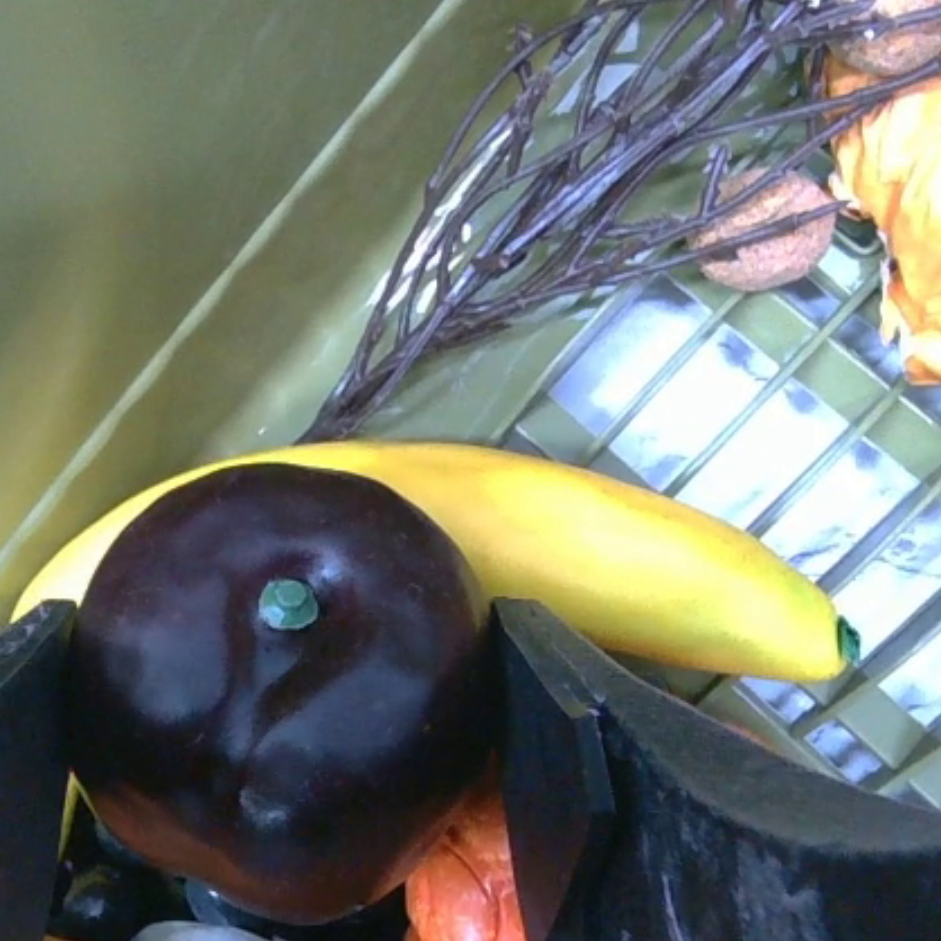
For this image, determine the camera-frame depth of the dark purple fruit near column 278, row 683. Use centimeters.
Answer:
11.9 centimeters
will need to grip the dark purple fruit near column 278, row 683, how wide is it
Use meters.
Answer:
0.056 meters
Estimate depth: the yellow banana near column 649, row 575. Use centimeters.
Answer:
15.0 centimeters
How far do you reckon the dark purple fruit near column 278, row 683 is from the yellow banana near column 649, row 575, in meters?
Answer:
0.064 meters
